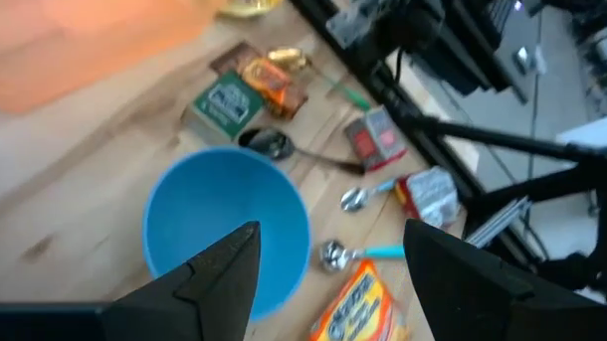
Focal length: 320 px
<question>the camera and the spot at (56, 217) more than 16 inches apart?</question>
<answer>No</answer>
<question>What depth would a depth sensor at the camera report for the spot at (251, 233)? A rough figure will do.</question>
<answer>Approximately 4 inches</answer>
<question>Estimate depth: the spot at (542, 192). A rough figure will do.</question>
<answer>Approximately 21 inches</answer>
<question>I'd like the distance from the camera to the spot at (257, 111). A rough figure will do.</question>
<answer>Approximately 15 inches</answer>
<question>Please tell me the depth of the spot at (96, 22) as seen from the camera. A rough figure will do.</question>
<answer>Approximately 13 inches</answer>
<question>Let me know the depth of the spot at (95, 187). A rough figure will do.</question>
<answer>Approximately 11 inches</answer>
